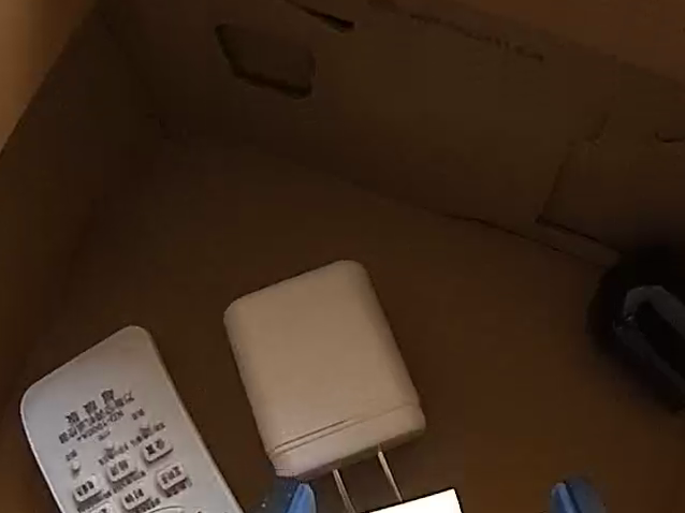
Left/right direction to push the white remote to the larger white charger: right.
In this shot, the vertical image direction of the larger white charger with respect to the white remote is up.
